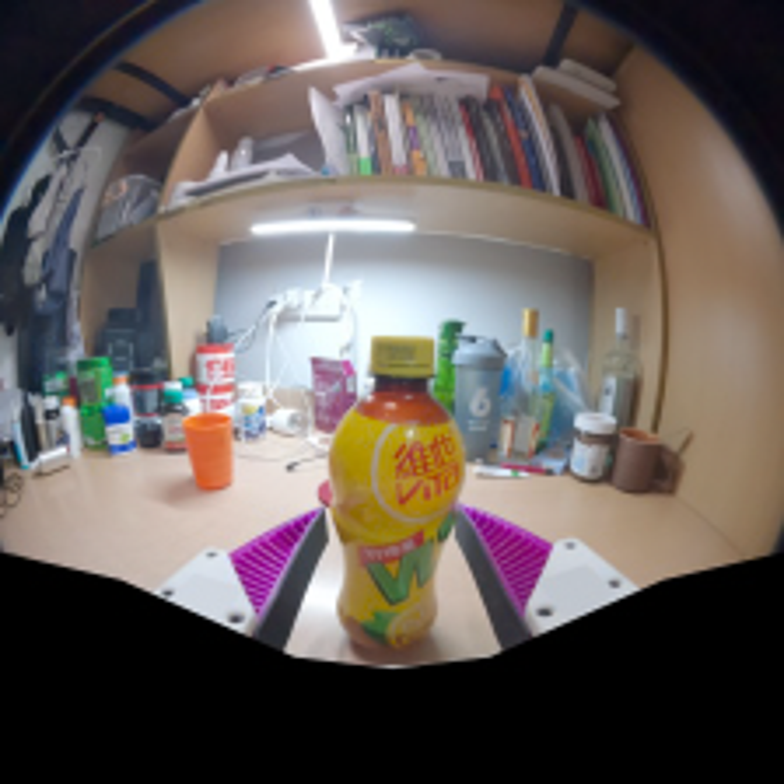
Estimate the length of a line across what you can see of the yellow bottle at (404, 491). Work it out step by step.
True size ≈ 5.6 cm
Edge pixels: (334, 491), (460, 491)
Apparent size = 460 - 334 = 126 px
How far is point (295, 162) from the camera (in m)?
0.315
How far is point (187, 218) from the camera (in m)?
0.425
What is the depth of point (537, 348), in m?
0.492
